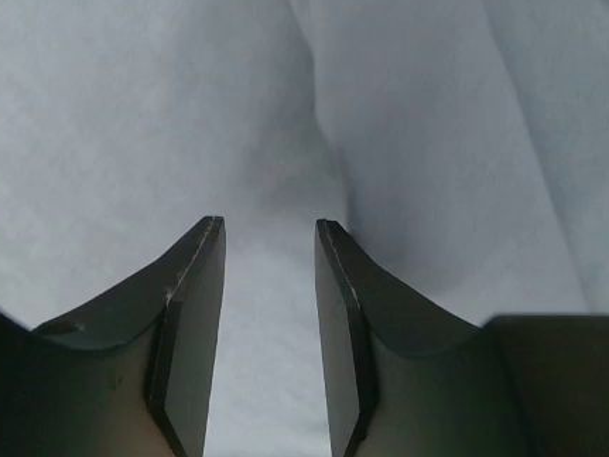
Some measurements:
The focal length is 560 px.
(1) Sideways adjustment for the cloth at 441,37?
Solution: Right 4.8 centimetres
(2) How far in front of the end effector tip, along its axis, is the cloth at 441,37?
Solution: 4.3 centimetres
